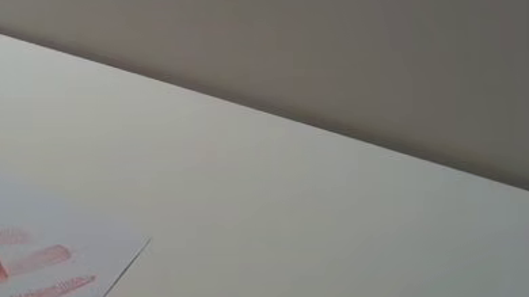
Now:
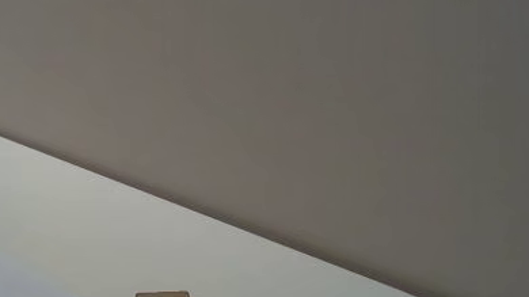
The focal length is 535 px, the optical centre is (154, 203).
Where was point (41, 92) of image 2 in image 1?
out of view
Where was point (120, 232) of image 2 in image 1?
[59, 104]
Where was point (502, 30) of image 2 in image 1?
out of view
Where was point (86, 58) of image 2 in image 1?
out of view
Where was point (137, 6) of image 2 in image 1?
out of view
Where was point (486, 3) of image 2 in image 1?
out of view
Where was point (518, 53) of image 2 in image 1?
out of view
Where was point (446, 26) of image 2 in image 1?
out of view
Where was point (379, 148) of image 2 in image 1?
out of view
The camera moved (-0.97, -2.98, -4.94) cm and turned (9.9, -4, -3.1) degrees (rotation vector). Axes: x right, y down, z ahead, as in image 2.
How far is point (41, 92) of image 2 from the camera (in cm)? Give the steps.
Same point in image 1: out of view, so can't triangulate
Depth ≈ 52.5 cm
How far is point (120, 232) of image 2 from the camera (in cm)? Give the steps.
Same point in image 1: (59, 104)
Lens distortion: small
Corrected for the turn = (59, 104) rotated by (-9.9, 4, 3.1) degrees = (101, 194)
Parallax in y = 194 - 232 = -38 px
Pixels from centre = 194 - 203 = -9 px
Depth = (focal length · move down - pixels from centre · move ahead) / parallax = (535 · (-2.98) - (-9) · (-4.94)) / (-38) = (-1594.3 - 44.46) / (-38) = -1638.76 / (-38) = 43.1 cm
